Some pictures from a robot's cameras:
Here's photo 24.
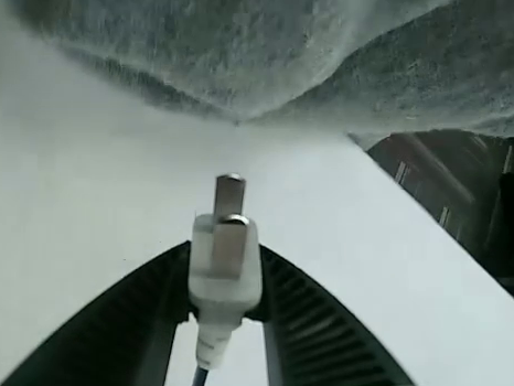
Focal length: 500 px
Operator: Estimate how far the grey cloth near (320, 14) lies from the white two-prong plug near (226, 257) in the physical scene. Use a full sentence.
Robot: The distance separating the white two-prong plug near (226, 257) and the grey cloth near (320, 14) is roughly 12.0 cm.
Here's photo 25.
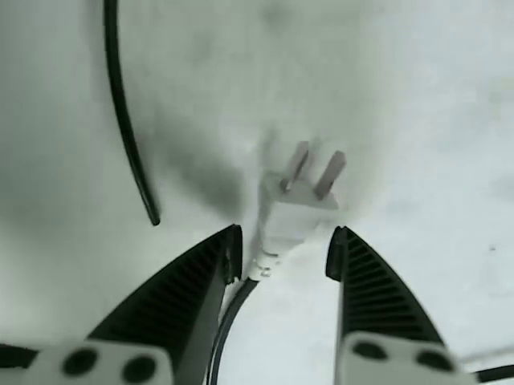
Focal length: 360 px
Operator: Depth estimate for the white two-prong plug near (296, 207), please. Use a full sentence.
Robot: The white two-prong plug near (296, 207) lies at roughly 11.4 cm from the camera.
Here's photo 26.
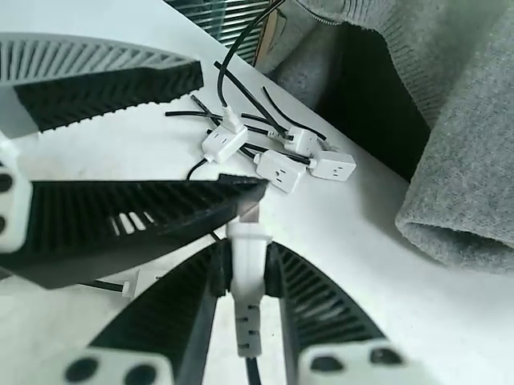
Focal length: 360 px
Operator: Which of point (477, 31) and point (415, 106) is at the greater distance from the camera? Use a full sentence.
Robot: Of the two, point (477, 31) and point (415, 106), the farther is point (415, 106).
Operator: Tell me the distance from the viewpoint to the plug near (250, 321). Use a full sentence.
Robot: The depth of the plug near (250, 321) is 12.6 cm.
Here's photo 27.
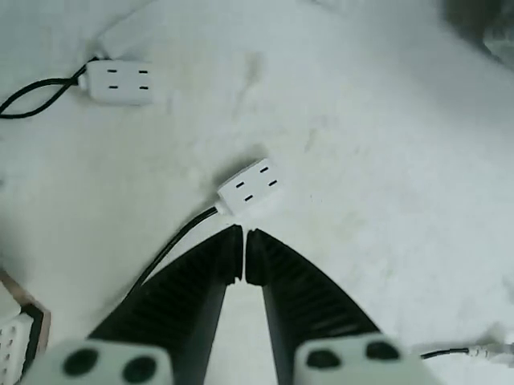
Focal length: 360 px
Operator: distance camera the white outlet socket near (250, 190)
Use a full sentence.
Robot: The white outlet socket near (250, 190) has a depth from the camera of 28.4 cm.
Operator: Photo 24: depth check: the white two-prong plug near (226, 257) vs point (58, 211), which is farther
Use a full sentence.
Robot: Comparing how far the white two-prong plug near (226, 257) and point (58, 211) are from the camera, the farther is point (58, 211).
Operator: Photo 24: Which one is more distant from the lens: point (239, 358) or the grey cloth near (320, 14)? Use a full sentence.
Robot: Checking point (239, 358) against the grey cloth near (320, 14), the farther from the camera turns out to be point (239, 358).
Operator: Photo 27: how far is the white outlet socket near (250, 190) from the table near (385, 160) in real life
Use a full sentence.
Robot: The direct distance between the table near (385, 160) and the white outlet socket near (250, 190) works out to 11.2 cm.
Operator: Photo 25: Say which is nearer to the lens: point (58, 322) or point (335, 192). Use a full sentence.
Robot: Measured from the camera, the closer of point (58, 322) and point (335, 192) is point (335, 192).
